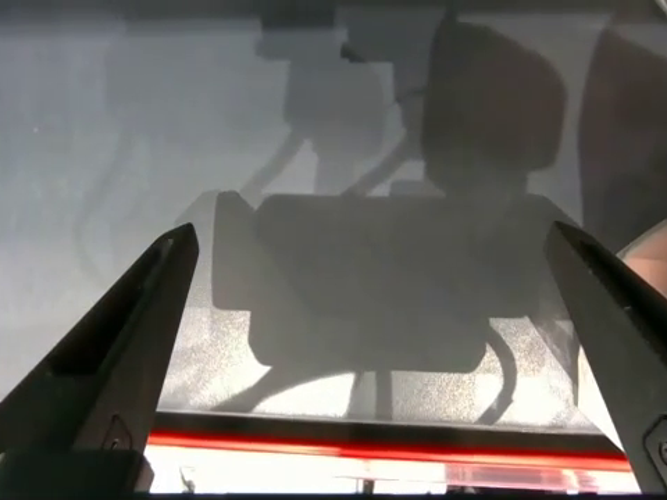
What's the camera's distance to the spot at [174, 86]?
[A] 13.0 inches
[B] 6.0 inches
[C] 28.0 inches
[B]
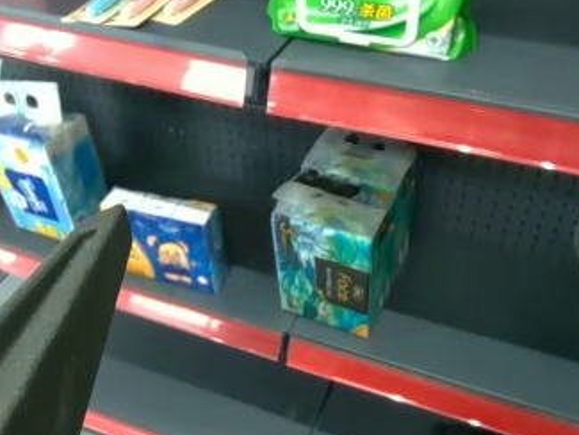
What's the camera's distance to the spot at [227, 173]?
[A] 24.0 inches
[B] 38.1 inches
[B]
